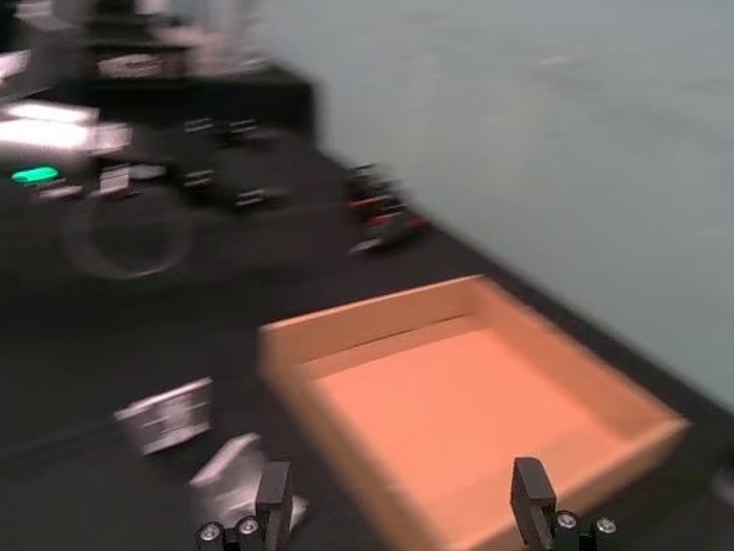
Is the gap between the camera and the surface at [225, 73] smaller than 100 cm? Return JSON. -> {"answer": false}
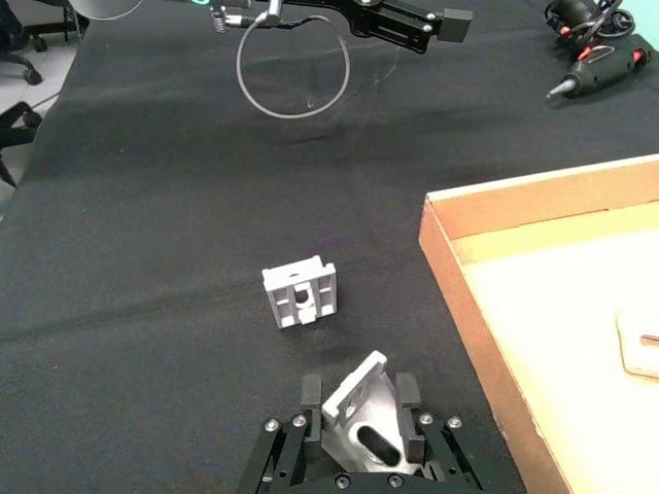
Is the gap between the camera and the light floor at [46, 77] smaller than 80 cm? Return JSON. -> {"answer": false}
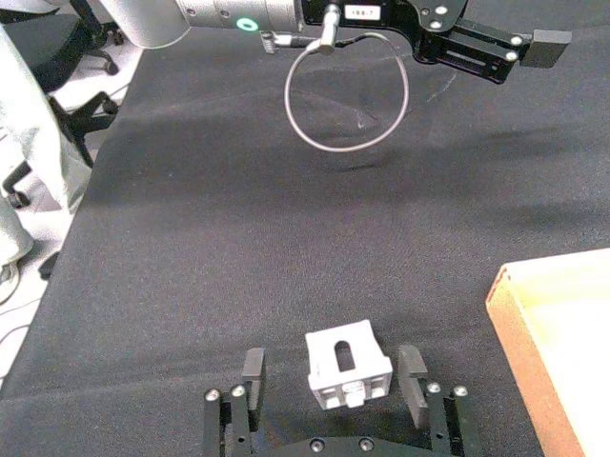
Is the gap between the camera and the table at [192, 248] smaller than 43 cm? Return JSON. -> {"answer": true}
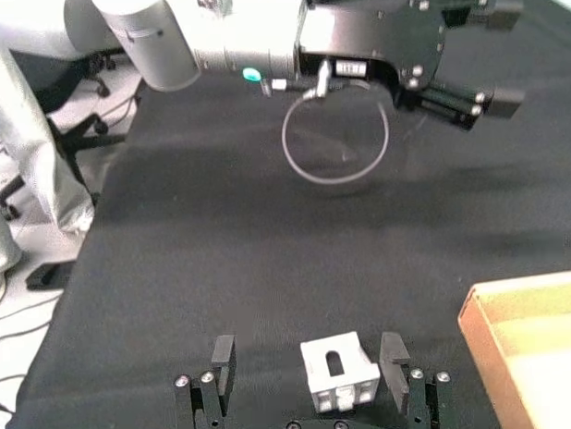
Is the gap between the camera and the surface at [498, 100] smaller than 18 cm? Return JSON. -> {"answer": false}
